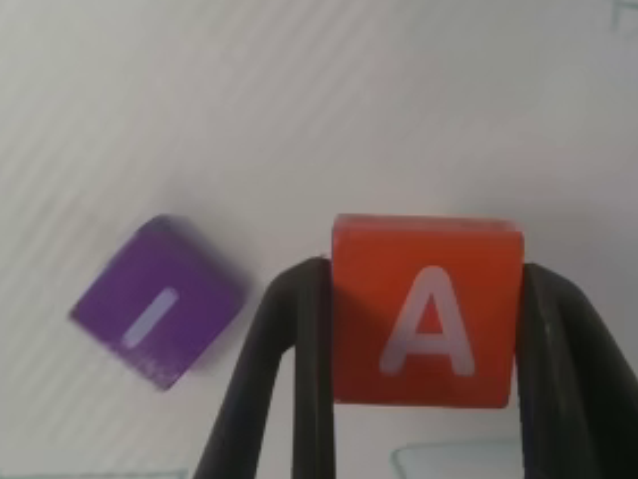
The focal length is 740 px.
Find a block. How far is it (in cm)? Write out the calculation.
Pixel: (425, 314)
Endpoints: (421, 406), (429, 217)
Size in the image = √((429 - 421)² + (406 - 217)²) = 189 px
True size ≈ 3.1 cm
Depth = focal length · true size / size in the image = 740 · 3.1 / 189 = 12.1 cm
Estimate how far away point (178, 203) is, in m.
0.180
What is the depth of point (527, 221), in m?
0.182
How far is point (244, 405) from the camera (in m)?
0.098
